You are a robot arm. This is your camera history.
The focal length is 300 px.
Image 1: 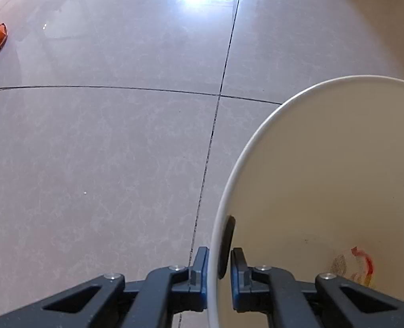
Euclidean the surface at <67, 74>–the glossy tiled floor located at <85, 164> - 20.5 centimetres.
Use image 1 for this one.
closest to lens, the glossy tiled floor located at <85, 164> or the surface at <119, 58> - The glossy tiled floor located at <85, 164>.
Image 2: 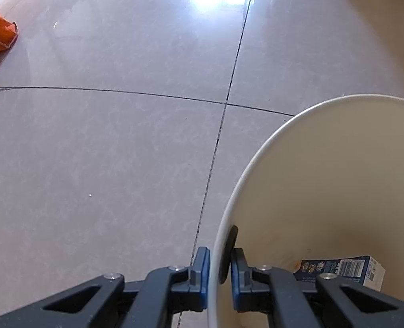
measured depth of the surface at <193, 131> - 44.6 centimetres.
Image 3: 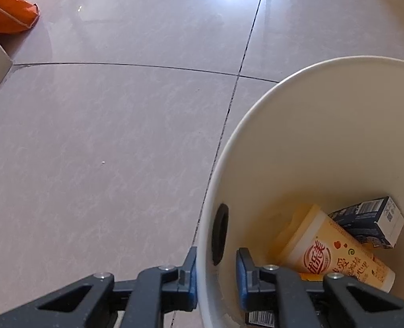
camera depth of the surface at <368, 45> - 49.9 centimetres.
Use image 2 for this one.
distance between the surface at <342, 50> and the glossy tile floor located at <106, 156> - 51.8 centimetres.
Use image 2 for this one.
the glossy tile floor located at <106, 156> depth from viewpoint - 42.9 centimetres.
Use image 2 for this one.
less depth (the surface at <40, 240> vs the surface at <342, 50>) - The surface at <40, 240>.
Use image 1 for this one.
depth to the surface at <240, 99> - 46.2 centimetres.
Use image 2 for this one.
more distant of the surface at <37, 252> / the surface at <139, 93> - The surface at <139, 93>.
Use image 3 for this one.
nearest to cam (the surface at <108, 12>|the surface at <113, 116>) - The surface at <113, 116>.
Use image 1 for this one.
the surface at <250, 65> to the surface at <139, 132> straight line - 22.8 centimetres.
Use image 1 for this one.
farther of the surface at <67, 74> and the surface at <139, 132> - The surface at <67, 74>.
